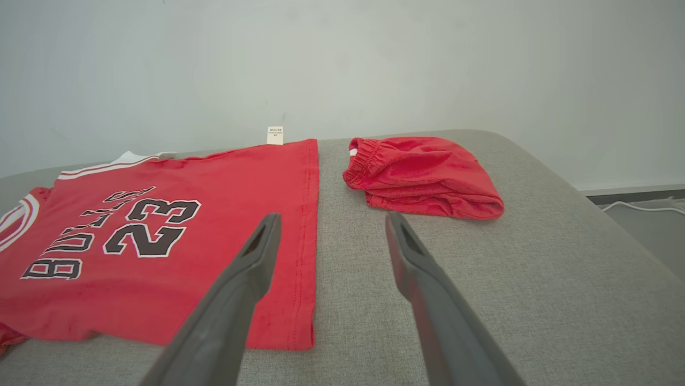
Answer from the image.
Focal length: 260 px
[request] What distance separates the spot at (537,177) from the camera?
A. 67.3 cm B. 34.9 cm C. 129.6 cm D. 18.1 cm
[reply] B
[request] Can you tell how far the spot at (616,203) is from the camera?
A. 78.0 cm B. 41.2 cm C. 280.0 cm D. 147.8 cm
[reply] A
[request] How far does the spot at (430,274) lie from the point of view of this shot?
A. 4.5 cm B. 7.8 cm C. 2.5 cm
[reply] B
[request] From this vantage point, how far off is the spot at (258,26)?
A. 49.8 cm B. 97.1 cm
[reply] A
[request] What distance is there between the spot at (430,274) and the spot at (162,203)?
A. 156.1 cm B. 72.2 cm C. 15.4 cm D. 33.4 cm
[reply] D
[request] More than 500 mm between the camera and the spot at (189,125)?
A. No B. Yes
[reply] B
